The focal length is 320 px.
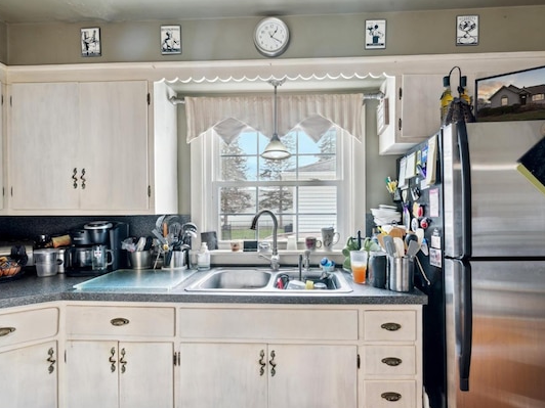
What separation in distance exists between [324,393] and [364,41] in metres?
1.92

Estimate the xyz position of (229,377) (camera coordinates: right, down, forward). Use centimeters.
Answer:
(-21, 86, 159)

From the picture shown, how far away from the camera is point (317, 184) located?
2.40 meters

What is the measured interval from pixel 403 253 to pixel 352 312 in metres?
0.39

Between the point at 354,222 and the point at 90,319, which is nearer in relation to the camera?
the point at 90,319

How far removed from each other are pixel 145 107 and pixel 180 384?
158cm

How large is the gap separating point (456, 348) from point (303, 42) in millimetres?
1763

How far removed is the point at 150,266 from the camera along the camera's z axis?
2.25 metres

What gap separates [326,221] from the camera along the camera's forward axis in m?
2.39

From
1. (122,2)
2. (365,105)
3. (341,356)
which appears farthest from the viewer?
(365,105)

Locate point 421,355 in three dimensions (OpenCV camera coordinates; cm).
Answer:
(72, 73, 150)

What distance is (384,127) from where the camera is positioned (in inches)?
79.5

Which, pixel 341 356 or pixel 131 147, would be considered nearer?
pixel 341 356

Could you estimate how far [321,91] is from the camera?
2.30 metres

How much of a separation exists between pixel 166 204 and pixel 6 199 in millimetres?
926

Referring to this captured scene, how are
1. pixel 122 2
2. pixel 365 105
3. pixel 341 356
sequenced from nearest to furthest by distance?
pixel 341 356 → pixel 122 2 → pixel 365 105

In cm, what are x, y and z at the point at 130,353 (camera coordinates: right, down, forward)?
(-71, 75, 165)

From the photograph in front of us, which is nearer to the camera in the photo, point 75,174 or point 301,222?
point 75,174

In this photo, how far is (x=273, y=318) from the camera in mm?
1583

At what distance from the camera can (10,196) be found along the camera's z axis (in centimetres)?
205

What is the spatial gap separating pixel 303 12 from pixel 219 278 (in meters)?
1.73

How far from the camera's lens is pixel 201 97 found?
7.68ft

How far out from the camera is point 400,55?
182 centimetres
